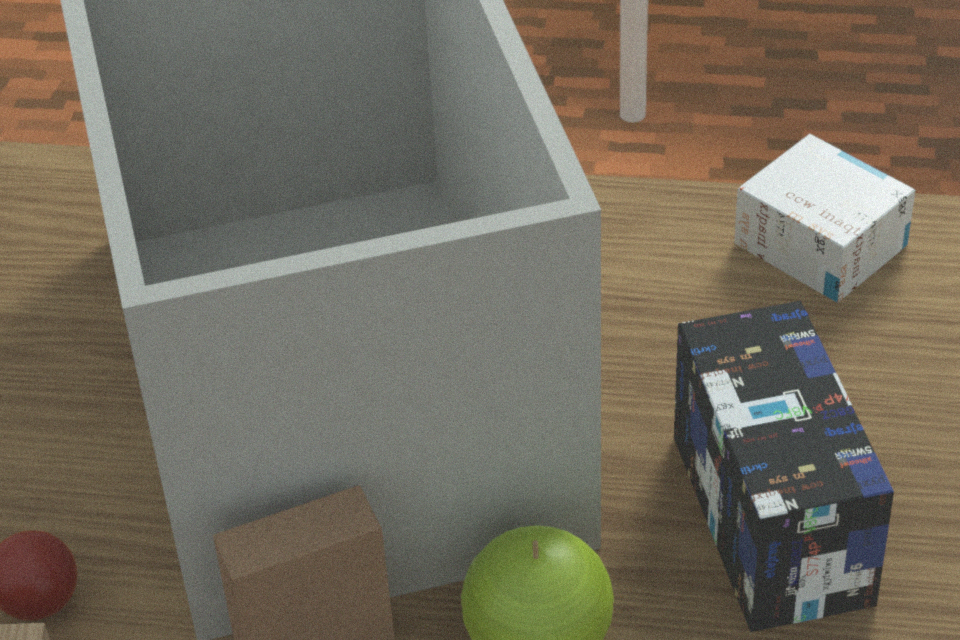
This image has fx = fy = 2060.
z offset the spot at (306, 237) from the spot at (347, 507) ... 26.7 centimeters
z offset the spot at (235, 250) from the ball at (35, 575) ... 20.8 centimeters
depth order the box at (823, 217) vs the spot at (539, 346) - farther ... the box at (823, 217)
d(the box at (823, 217), the spot at (235, 250)) ... 33.0 centimeters
true distance the ball at (35, 575) to the spot at (539, 346) ... 26.5 centimeters
direct distance the spot at (326, 205)–the spot at (347, 507) ... 32.5 centimeters
the spot at (51, 586) distance to camera ... 96.7 centimeters
